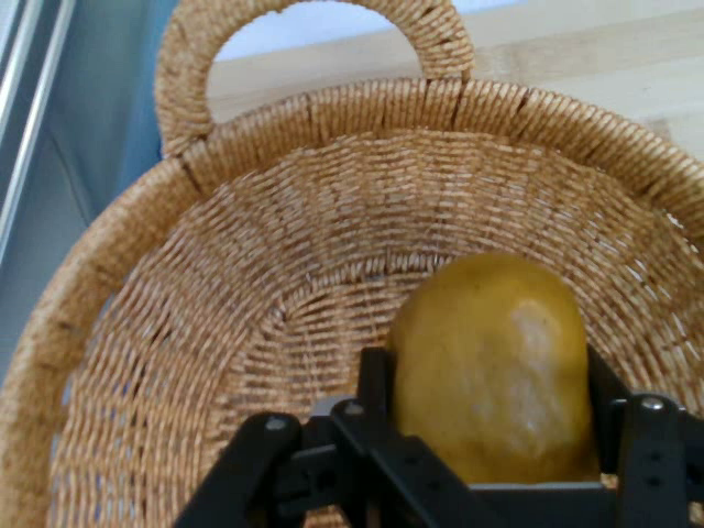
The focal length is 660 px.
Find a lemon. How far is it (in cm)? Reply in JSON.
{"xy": [490, 370], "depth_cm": 15.4}
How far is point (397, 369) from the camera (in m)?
0.168
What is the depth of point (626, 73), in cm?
29.8
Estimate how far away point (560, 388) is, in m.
0.154
